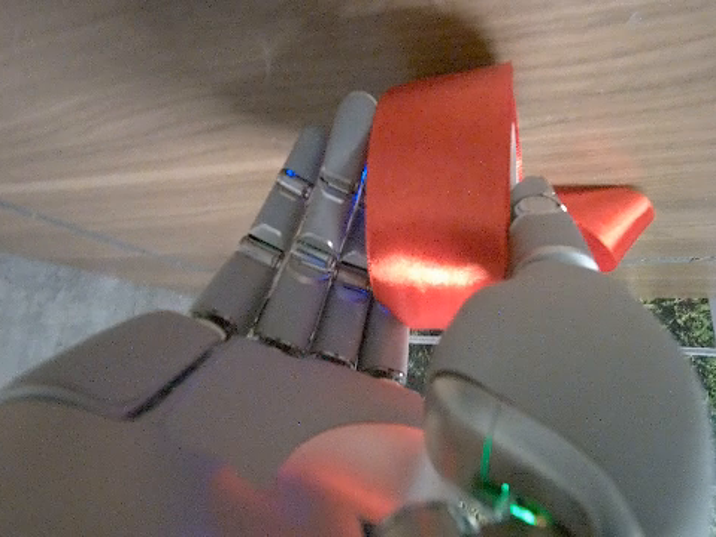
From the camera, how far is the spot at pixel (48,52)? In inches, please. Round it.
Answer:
6 in.
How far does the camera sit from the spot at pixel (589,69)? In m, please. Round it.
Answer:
0.13 m.
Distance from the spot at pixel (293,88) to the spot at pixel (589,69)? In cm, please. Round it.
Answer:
13 cm.
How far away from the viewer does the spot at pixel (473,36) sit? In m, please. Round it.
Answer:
0.12 m.
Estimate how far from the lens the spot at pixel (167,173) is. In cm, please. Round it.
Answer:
24 cm.
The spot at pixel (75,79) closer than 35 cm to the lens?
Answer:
Yes.
